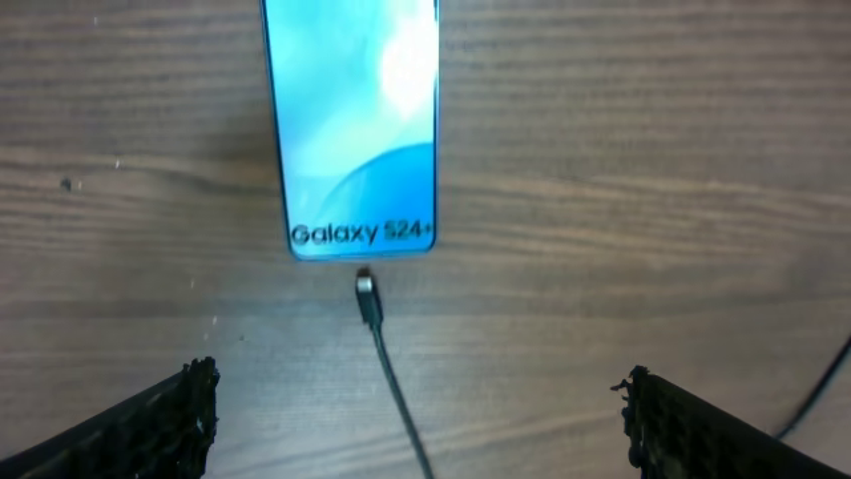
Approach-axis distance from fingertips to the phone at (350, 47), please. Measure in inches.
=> 5.4 inches
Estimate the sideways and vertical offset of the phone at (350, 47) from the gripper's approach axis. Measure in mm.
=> left 33 millimetres, up 65 millimetres
